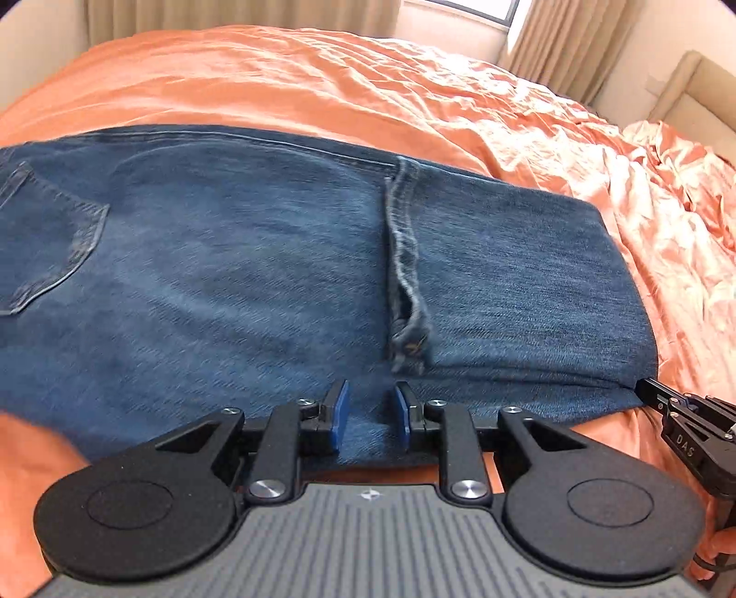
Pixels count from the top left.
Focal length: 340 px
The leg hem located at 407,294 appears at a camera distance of 0.187m.
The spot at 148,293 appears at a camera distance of 0.145m.
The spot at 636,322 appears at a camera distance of 0.230m.
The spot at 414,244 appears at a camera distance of 0.224m.
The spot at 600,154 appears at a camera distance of 0.516m.
